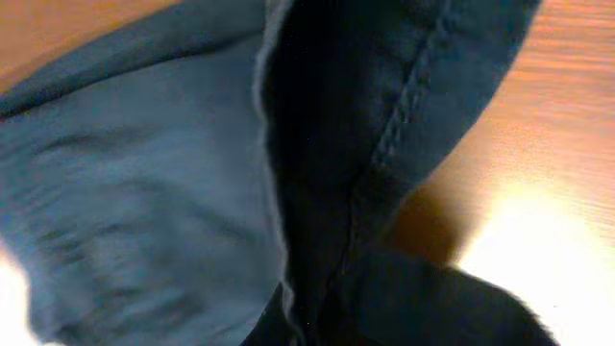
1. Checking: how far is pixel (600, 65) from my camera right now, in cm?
around 16.8 cm
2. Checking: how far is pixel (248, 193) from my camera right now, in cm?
around 21.8 cm
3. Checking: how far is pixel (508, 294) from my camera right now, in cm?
around 20.6 cm
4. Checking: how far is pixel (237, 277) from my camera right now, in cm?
around 23.3 cm
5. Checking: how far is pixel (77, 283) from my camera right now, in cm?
around 27.0 cm
